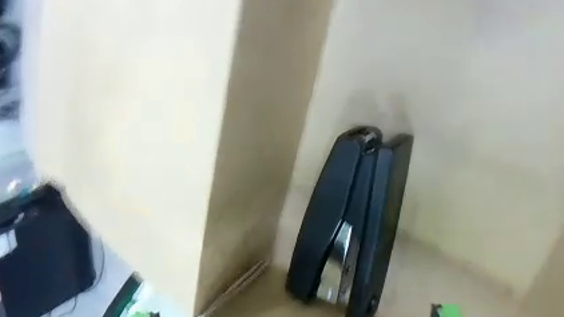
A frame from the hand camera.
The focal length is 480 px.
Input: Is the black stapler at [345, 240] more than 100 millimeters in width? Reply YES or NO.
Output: NO.
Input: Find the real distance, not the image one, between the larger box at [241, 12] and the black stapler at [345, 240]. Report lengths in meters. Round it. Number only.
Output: 0.14
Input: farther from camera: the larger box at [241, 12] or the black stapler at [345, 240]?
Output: black stapler
